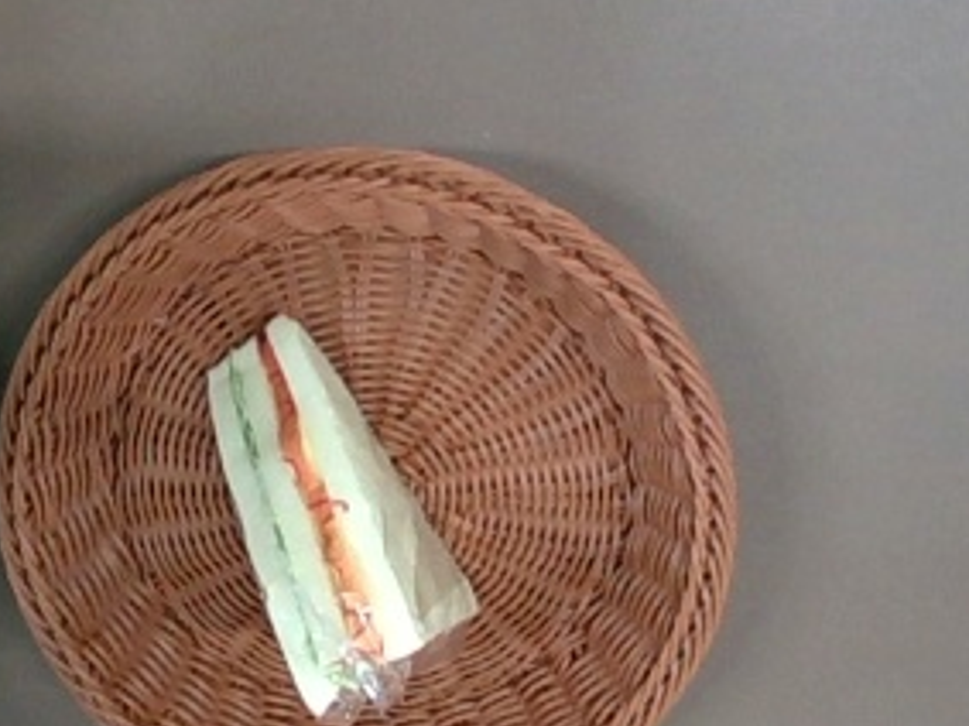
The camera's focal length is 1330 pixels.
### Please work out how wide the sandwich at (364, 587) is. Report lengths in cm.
roughly 6.3cm

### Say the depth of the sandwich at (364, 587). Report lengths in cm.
roughly 46.8cm

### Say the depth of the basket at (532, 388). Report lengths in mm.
roughly 541mm

